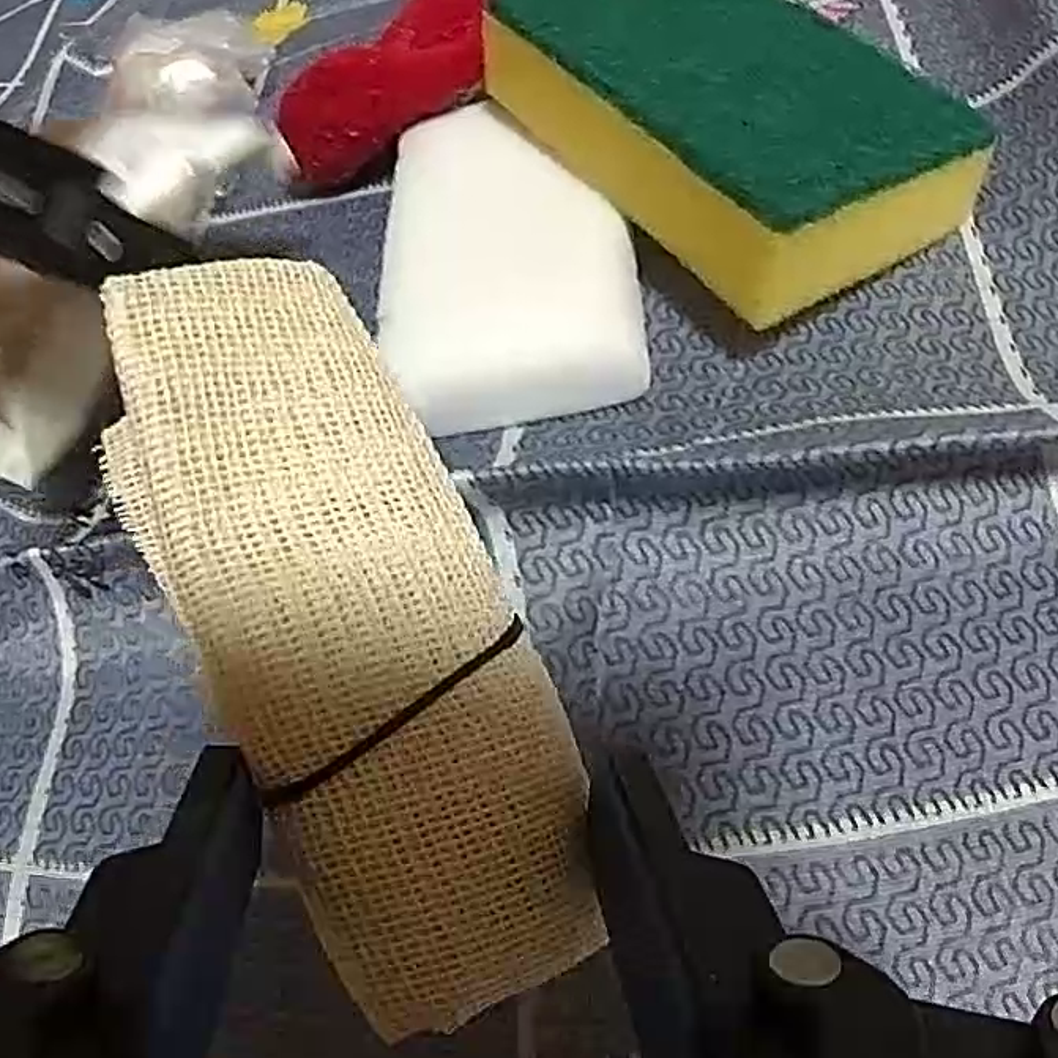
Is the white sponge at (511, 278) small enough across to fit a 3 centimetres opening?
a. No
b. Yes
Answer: a
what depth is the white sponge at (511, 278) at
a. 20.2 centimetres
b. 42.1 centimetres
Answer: a
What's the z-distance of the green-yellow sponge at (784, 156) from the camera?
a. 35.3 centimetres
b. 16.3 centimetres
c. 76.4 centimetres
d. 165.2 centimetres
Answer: b
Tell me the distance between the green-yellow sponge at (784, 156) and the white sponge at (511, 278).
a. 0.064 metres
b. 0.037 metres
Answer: a
